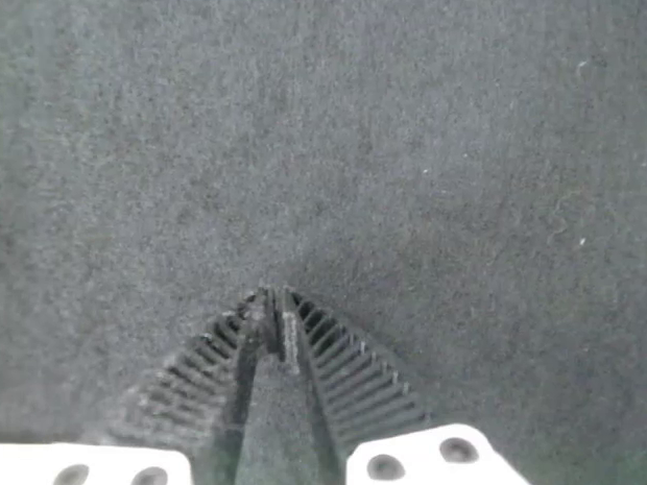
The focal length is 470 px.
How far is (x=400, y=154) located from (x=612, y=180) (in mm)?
59

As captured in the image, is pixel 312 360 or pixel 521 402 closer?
pixel 312 360

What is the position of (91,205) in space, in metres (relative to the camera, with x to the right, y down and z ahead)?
(-0.062, -0.010, 0.126)

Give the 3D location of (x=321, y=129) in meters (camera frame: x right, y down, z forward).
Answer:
(0.000, -0.030, 0.127)

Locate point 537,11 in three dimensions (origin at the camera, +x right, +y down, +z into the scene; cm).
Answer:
(5.7, -6.1, 12.7)

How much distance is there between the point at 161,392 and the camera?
0.293ft

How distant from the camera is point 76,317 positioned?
0.425ft

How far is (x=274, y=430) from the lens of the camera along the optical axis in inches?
5.27

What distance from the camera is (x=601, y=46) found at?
0.129 metres

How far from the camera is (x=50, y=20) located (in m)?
0.121

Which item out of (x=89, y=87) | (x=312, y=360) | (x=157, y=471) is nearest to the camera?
(x=157, y=471)

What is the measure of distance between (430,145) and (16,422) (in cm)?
13.9

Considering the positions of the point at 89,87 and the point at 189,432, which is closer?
the point at 189,432

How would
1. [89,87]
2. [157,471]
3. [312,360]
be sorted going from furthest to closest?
[89,87], [312,360], [157,471]

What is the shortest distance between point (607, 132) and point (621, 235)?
0.094 ft

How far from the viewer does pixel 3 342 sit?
0.424 ft

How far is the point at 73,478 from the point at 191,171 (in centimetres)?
7.8

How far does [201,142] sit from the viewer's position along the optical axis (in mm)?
126

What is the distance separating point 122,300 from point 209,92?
0.201 ft

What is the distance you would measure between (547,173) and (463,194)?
0.024 m

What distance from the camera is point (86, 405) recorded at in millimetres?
132

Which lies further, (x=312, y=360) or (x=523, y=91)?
(x=523, y=91)

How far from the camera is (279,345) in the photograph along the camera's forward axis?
121 mm
